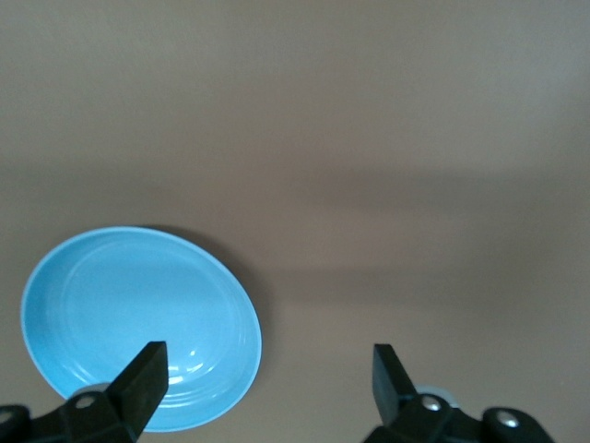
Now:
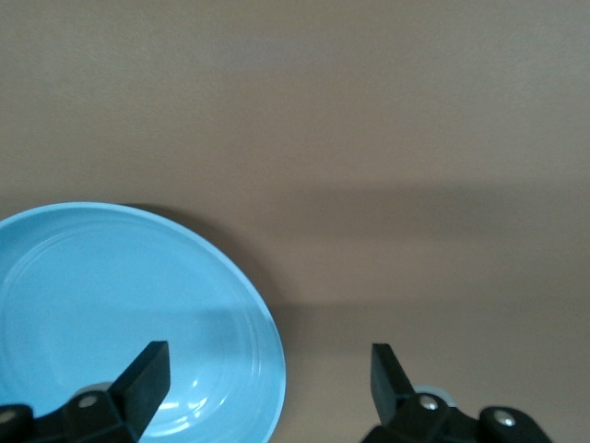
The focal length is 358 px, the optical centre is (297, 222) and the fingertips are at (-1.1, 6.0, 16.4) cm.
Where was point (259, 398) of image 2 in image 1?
[244, 359]
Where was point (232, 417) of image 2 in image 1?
[223, 374]
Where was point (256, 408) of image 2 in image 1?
[241, 367]
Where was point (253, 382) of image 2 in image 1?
[240, 350]
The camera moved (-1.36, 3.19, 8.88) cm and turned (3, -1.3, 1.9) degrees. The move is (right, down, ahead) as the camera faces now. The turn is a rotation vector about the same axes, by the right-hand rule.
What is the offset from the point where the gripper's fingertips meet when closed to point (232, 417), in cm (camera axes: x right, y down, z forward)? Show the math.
In image 1: (223, 374)
Lens distortion: small
Without the rotation = (223, 374) rotated by (-3, 1.3, -1.9) degrees = (235, 398)
Parallax in y = 398 − 417 = -19 px
Pixels from centre = 398 − 222 = 176 px
Depth = (focal length × move down − pixels from centre × move ahead) ÷ parallax = (358 × 3.19 − 176 × 8.88) ÷ (-19) = (1142.02 − 1562.88) ÷ (-19) = -420.86 ÷ (-19) = 22.2 cm
Right of the camera = (x − centre x) × depth ÷ focal length = (232 − 297) × 22.2 ÷ 358 = -4.0 cm
Down from the camera = (y − centre y) × depth ÷ focal length = (417 − 222) × 22.2 ÷ 358 = 12.1 cm
From the fingertips = (right, down, depth) − fingertips = (-4.0, 12.1, 22.2) − (-1.1, 6.0, 16.4) = (-2.9, 6.1, 5.8) cm
Would the fingertips close on that exact spot? no
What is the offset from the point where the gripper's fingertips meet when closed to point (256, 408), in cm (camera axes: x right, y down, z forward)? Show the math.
In image 1: (241, 367)
Lens distortion: small
Without the rotation = (241, 367) rotated by (-3, 1.3, -1.9) degrees = (253, 391)
Parallax in y = 391 − 408 = -17 px
Pixels from centre = 391 − 222 = 169 px
Depth = (focal length × move down − pixels from centre × move ahead) ÷ parallax = (358 × 3.19 − 169 × 8.88) ÷ (-17) = (1142.02 − 1500.72) ÷ (-17) = -358.7 ÷ (-17) = 21.1 cm
Right of the camera = (x − centre x) × depth ÷ focal length = (256 − 297) × 21.1 ÷ 358 = -2.4 cm
Down from the camera = (y − centre y) × depth ÷ focal length = (408 − 222) × 21.1 ÷ 358 = 11.0 cm
From the fingertips = (right, down, depth) − fingertips = (-2.4, 11.0, 21.1) − (-1.1, 6.0, 16.4) = (-1.3, 5.0, 4.7) cm
Would the fingertips close on that exact spot? no
